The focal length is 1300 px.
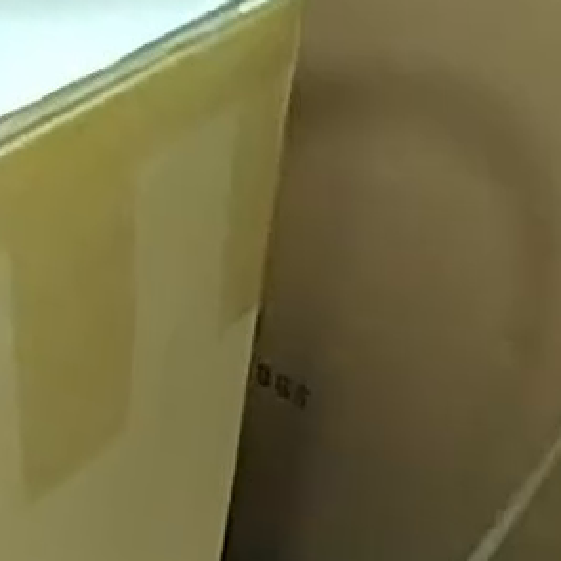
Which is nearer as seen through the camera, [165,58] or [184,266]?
[165,58]

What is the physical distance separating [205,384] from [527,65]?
186mm

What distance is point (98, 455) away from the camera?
1.614 ft

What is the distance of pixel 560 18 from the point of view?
517mm

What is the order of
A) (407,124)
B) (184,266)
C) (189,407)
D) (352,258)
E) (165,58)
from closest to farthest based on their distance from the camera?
(165,58)
(184,266)
(189,407)
(407,124)
(352,258)

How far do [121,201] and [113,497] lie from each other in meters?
0.159

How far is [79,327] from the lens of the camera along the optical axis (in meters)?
0.440

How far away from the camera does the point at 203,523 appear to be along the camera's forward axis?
60.9cm

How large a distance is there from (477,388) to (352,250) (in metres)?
0.099

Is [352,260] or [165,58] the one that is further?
[352,260]

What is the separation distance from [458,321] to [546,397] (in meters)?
0.058

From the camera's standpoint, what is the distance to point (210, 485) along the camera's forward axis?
58.7 centimetres

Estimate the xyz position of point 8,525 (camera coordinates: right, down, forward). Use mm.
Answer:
(-98, 88, 460)

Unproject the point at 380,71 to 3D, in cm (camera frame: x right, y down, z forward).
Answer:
(4.5, -9.4, 58.9)

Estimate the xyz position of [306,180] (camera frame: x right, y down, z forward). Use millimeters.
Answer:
(13, -52, 679)

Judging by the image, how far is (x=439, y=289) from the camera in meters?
0.678

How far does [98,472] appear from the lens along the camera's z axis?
0.504m

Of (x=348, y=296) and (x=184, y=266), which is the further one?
(x=348, y=296)

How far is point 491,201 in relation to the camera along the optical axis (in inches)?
24.22

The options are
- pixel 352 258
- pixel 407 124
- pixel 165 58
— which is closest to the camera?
pixel 165 58

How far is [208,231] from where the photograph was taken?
0.471m

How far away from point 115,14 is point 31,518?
18.6cm

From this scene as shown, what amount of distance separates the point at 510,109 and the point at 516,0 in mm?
59
